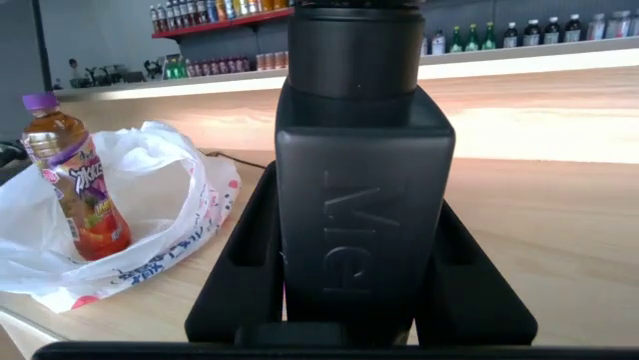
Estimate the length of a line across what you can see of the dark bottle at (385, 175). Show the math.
Physical span ~ 3.4 cm
Edges: (277, 174), (446, 177)
Span in the image = sqrt((446 - 277)**2 + (177 - 174)**2) = 169 px
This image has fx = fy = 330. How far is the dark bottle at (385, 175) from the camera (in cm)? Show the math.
Depth = focal length * physical span / span in the image = 330 * 3.4 / 169 = 6.6 cm
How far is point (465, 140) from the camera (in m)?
0.582
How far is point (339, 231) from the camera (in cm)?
7.2
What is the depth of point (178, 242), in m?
0.391
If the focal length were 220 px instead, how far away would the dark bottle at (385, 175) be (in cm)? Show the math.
Depth = focal length * physical span / span in the image = 220 * 3.4 / 169 = 4.4 cm
